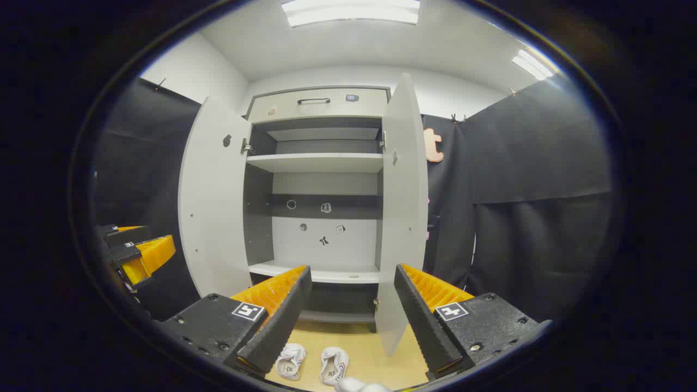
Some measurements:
Report the depth value at the pale shoe cabinet seen at (318,163).
A) 31 cm B) 16 cm C) 62 cm D) 8 cm
-> C
I need the actual distance from the point at (240,227) to the pale shoe cabinet seen at (318,163), not the on-screen one.
A) 70 cm B) 38 cm
-> B
Quick one: depth of the point at (290,169)?
A) 107 cm B) 73 cm
-> B
